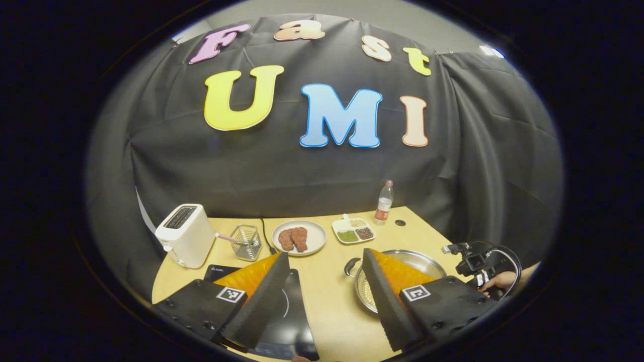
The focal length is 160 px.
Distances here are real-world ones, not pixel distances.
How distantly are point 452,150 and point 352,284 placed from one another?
3.470ft

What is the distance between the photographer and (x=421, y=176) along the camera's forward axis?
852 millimetres

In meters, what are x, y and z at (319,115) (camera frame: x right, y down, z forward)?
(-0.010, -0.325, 0.622)

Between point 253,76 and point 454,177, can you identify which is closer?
point 253,76

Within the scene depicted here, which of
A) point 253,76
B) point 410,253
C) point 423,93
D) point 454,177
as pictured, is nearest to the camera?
point 410,253

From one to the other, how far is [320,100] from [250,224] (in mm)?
704

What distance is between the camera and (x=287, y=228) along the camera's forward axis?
653mm

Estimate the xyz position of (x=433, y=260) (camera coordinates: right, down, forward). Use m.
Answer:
(0.364, 0.286, 0.374)

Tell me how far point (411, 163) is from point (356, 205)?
1.360ft

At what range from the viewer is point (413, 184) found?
86.1 centimetres

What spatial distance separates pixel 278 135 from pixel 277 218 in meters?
0.444

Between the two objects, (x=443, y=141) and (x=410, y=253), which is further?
(x=443, y=141)

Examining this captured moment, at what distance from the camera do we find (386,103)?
65.0 centimetres

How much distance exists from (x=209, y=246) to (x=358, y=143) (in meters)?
0.828

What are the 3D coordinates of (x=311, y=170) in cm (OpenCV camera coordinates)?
(-4.7, -6.9, 71.2)

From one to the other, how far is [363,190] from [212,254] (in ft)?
2.542

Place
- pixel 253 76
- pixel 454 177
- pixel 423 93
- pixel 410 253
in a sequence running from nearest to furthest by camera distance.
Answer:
pixel 410 253
pixel 253 76
pixel 423 93
pixel 454 177

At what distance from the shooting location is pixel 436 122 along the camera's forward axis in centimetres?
74.5

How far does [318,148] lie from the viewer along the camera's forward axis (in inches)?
26.67

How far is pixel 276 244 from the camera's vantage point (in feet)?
1.822

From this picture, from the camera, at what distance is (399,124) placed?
711 millimetres

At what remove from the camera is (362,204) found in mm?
839
